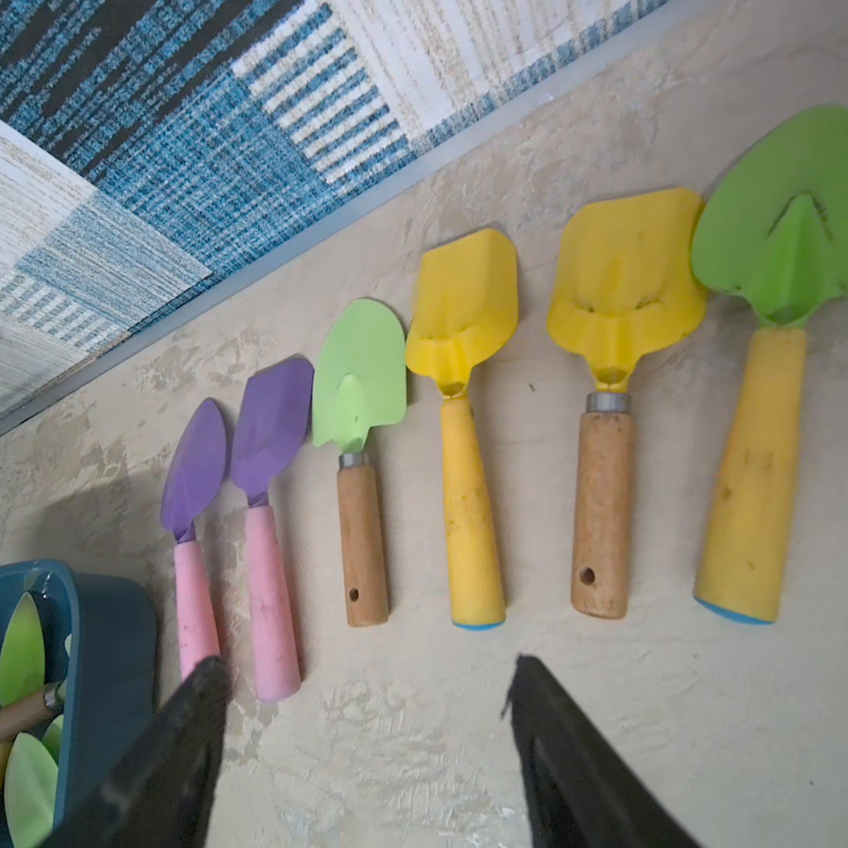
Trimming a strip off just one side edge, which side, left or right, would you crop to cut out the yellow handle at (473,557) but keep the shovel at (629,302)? left
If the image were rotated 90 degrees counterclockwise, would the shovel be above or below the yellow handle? above
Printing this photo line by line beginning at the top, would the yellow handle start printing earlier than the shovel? no
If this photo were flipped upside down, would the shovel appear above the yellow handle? no
